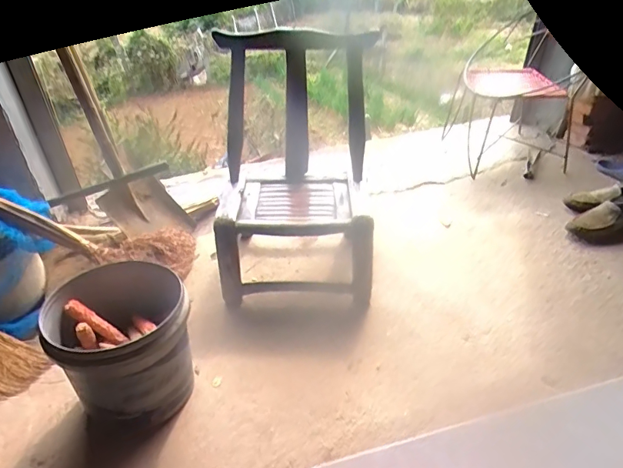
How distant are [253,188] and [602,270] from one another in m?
1.054

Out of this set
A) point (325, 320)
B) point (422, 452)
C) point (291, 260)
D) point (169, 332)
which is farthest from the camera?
point (291, 260)

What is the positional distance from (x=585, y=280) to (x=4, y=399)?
152.0 centimetres

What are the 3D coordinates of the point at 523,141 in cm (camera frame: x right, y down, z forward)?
(93.7, -41.0, 198.1)

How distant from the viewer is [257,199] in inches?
50.52

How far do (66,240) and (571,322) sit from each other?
132.5 cm

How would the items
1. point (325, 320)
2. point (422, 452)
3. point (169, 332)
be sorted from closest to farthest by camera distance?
point (422, 452) < point (169, 332) < point (325, 320)

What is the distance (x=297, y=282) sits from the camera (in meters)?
1.299

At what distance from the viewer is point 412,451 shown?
0.322 metres

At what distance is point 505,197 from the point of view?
166.4cm

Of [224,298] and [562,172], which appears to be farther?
[562,172]

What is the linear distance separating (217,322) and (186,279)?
0.633 feet

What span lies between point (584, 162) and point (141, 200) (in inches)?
67.75

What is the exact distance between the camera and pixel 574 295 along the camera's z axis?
1234 mm

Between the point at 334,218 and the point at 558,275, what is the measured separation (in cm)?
70.3

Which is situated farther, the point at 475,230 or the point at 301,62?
the point at 475,230

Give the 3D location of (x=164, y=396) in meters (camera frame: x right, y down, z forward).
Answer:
(-0.300, 0.330, 0.914)

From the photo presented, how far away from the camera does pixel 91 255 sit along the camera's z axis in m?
1.189

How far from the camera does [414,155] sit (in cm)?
189.3

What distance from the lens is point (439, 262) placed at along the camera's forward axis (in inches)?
54.39

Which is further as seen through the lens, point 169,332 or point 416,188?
point 416,188

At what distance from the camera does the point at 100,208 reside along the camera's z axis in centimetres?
149.6

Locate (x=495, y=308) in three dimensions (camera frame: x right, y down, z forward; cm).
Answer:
(49.7, 20.0, 120.7)
